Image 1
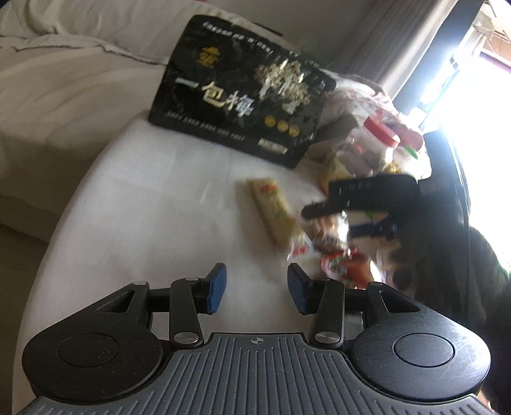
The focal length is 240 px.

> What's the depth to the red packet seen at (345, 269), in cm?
Approximately 22.3 centimetres
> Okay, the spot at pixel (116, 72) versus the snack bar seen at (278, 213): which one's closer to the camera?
The snack bar seen at (278, 213)
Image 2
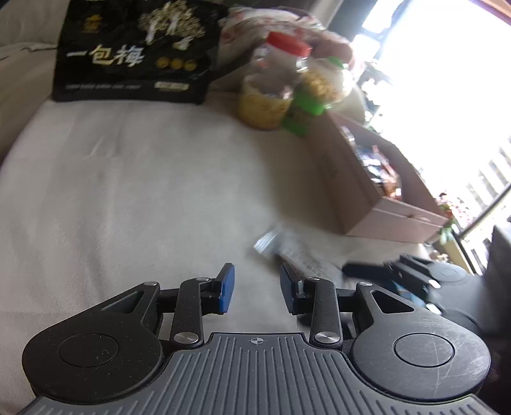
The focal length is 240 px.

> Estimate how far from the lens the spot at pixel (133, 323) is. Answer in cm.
Approximately 6.3 centimetres
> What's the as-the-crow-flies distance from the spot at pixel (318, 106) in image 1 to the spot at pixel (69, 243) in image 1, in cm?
Approximately 36.1 centimetres
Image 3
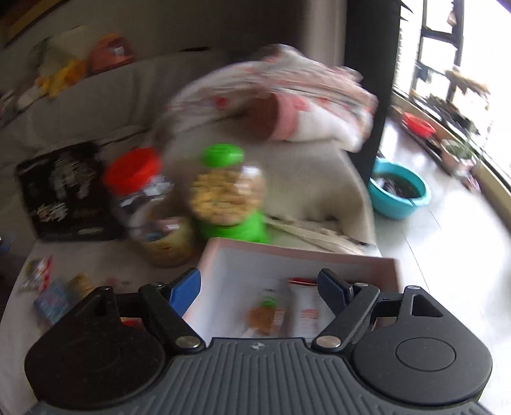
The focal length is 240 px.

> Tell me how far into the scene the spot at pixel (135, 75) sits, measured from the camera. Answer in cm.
Approximately 69.9 centimetres
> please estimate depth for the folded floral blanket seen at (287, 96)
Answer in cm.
Approximately 24.4 centimetres
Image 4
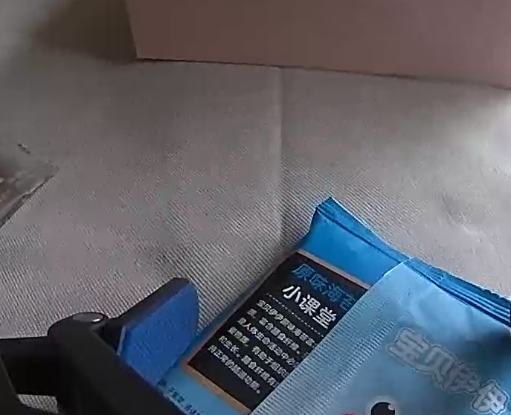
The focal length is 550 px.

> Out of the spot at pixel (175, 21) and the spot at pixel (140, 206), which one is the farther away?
The spot at pixel (175, 21)
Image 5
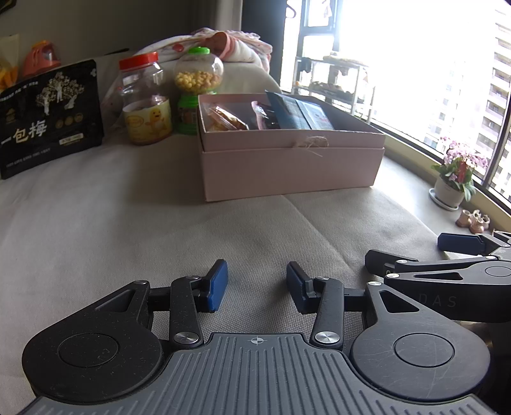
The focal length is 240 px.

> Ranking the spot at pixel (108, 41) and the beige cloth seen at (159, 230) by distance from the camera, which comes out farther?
The spot at pixel (108, 41)
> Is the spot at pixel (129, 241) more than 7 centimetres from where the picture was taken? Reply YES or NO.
YES
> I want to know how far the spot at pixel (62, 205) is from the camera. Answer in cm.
Approximately 20.9 centimetres
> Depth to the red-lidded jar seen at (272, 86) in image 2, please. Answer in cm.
Approximately 32.0 centimetres
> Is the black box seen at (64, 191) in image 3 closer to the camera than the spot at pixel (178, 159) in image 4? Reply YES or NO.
NO
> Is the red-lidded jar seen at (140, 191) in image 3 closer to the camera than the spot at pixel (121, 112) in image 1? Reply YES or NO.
YES
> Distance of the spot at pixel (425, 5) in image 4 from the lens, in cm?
Approximately 22.2 centimetres
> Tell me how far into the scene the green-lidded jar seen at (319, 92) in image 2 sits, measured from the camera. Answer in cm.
Approximately 34.0 centimetres
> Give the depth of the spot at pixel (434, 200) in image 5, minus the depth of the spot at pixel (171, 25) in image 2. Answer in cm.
111.2 centimetres
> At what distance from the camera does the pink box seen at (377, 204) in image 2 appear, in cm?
Approximately 23.1 centimetres
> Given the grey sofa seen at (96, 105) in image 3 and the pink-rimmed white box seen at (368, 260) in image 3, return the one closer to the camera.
The pink-rimmed white box
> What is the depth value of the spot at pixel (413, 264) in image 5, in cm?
Approximately 11.4 centimetres
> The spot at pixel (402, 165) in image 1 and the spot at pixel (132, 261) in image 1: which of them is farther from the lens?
The spot at pixel (402, 165) in image 1
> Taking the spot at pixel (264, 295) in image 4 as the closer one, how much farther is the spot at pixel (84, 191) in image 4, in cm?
Approximately 5.5 centimetres
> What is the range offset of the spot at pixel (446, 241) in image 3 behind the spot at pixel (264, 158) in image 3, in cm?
Approximately 70.5 centimetres
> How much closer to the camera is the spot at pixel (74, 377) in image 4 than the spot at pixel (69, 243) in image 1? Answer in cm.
6.1 centimetres
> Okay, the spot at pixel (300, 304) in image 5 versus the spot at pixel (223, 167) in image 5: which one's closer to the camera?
The spot at pixel (300, 304) in image 5
